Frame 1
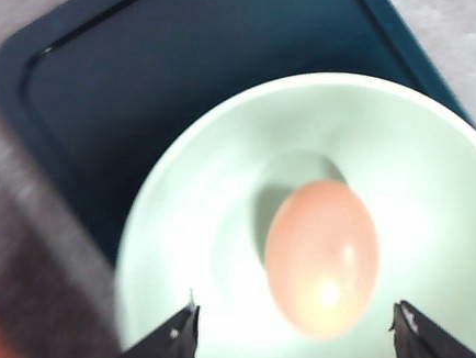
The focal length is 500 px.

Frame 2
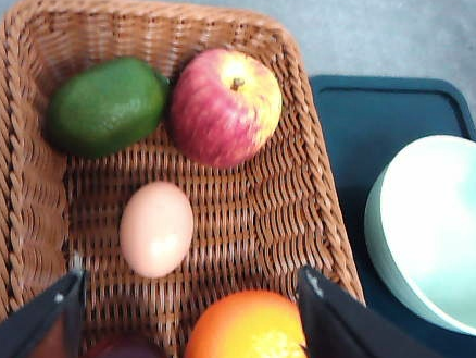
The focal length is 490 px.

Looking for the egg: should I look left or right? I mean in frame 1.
Right.

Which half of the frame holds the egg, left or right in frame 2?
Left.

